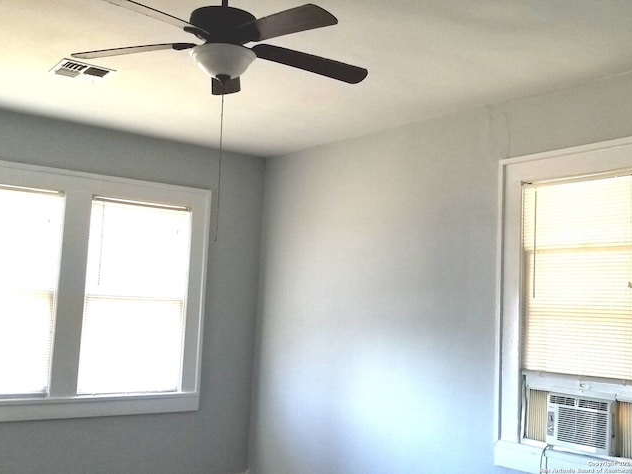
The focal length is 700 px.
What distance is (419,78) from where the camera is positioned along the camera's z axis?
3.38m

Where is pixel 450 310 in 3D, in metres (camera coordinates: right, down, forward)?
(0.73, 0.40, 3.80)

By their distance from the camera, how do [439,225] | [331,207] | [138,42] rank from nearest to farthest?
[138,42], [439,225], [331,207]

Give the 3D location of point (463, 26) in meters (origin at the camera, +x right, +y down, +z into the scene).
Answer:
(0.58, -0.83, 2.77)

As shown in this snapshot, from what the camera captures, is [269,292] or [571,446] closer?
[571,446]

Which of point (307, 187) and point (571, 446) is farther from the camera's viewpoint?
point (307, 187)

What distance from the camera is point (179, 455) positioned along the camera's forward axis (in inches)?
189

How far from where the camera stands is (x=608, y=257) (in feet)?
10.4

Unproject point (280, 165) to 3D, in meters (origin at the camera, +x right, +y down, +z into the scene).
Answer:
(-0.27, -0.53, 5.21)

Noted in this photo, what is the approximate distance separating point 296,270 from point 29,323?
5.82ft

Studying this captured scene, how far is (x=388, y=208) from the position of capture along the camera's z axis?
4.25 m

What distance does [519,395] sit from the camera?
3.42 m

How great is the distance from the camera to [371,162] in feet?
14.5

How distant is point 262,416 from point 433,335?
1.75m

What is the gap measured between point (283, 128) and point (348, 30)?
64.2 inches

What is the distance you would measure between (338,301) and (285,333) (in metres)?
0.61

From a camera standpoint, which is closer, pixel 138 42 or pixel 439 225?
pixel 138 42

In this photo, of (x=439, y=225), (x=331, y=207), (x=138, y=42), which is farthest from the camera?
(x=331, y=207)

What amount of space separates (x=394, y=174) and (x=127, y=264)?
6.17ft

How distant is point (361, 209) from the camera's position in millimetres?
4450

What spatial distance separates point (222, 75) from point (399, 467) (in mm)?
2612

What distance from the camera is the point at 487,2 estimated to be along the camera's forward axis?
2.55 m

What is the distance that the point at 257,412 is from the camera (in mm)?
5120
